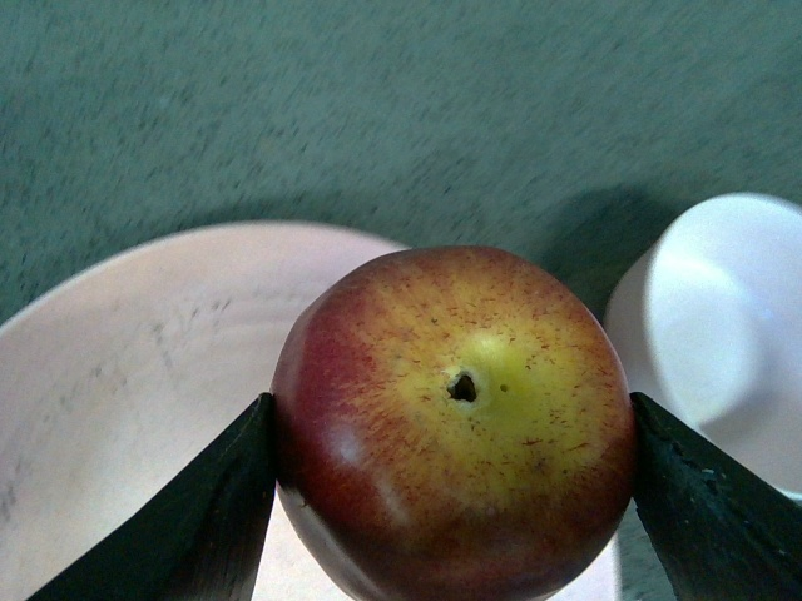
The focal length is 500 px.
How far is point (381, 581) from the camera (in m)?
0.08
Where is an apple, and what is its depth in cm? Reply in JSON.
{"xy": [455, 422], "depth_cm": 8.2}
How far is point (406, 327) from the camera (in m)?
0.09
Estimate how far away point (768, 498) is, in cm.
7.0
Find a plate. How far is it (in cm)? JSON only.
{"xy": [129, 366], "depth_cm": 17.4}
